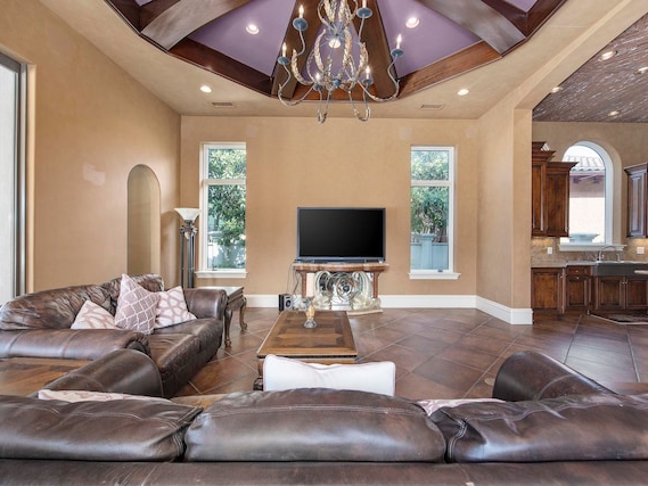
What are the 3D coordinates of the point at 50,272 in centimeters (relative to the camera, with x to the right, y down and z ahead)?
(-249, 27, 289)

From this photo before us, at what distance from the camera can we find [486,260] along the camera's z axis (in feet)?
16.0

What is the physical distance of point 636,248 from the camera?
17.1 ft

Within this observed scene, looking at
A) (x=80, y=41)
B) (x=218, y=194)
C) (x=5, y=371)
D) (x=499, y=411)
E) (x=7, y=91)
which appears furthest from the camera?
(x=218, y=194)

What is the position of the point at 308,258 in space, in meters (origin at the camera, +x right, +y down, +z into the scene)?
(-0.25, 0.26, 5.01)

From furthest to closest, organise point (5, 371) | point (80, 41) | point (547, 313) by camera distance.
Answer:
1. point (547, 313)
2. point (80, 41)
3. point (5, 371)

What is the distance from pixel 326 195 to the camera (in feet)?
17.1

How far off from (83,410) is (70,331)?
151 cm

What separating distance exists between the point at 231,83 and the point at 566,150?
18.6 ft

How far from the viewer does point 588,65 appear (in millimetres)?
3577

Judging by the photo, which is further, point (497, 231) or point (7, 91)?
point (497, 231)

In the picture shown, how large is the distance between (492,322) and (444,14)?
3.80 metres

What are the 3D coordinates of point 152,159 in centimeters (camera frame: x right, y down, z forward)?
(-241, -117, 440)

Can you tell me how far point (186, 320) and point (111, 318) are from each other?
0.64m

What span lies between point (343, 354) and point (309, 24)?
3.30 meters

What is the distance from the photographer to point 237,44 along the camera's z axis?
3.72 m

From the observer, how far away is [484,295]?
16.2 feet

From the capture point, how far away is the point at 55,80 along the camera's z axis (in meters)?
2.90

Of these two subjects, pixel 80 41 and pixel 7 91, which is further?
pixel 80 41

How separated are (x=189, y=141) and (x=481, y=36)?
443 cm

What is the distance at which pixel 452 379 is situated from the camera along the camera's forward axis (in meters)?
2.58

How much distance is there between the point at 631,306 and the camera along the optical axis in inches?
184

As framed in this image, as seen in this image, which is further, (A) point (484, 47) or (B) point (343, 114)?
(B) point (343, 114)
